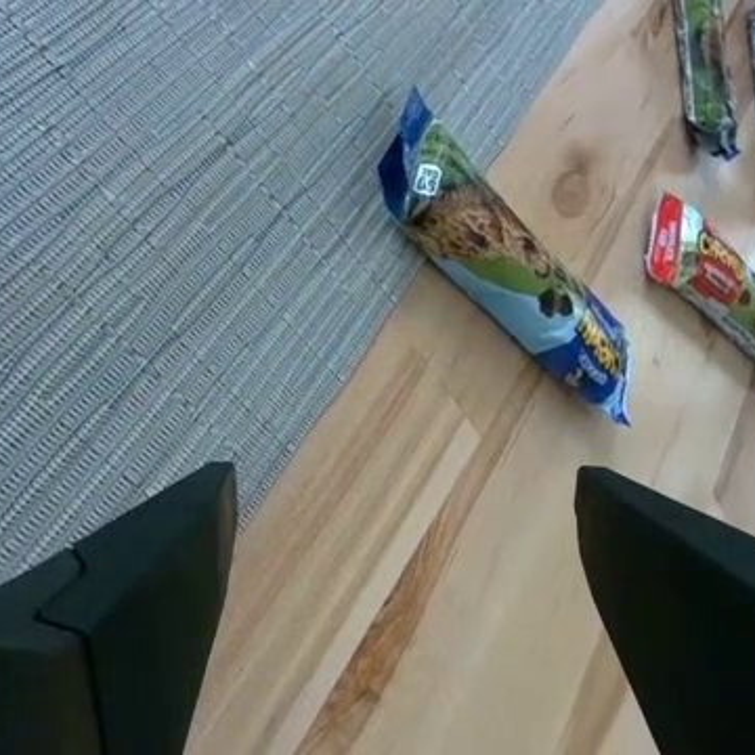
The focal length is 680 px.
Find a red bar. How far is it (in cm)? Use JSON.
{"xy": [722, 284], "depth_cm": 29.3}
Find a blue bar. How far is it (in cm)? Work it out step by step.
Position in the image: (508, 256)
Endpoints: (472, 299), (539, 241)
Apparent size = sqrt((539 - 472)**2 + (299 - 241)**2) = 89 px
Actual size ~ 2.7 cm
Depth = focal length * actual size / apparent size = 680 * 2.7 / 89 = 20.6 cm
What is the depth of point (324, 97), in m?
0.186
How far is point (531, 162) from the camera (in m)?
0.244
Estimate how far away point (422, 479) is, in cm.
19.8
